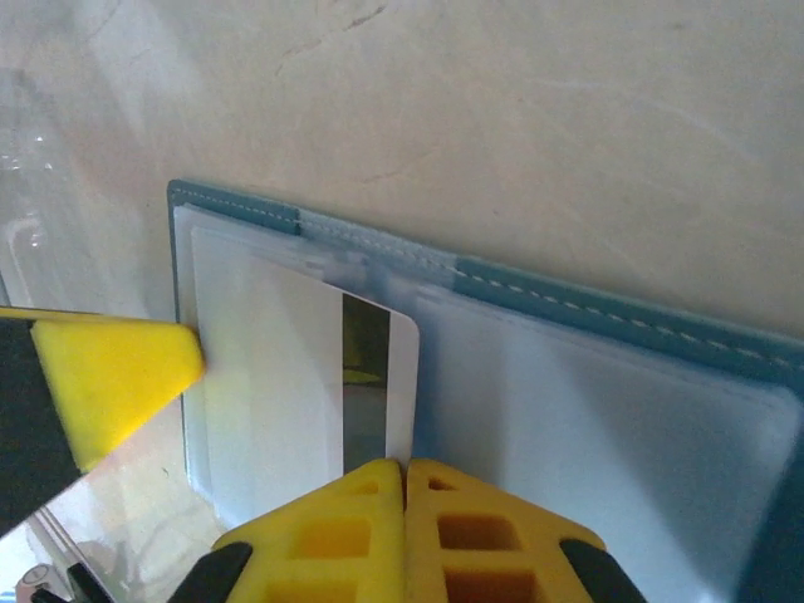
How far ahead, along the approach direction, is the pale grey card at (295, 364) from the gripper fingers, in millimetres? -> 31mm
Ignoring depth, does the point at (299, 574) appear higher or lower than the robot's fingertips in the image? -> lower
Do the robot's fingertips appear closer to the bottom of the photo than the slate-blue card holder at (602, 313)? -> yes
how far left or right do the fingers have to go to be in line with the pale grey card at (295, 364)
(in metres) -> left by 0.026m
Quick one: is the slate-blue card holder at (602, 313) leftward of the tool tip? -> no
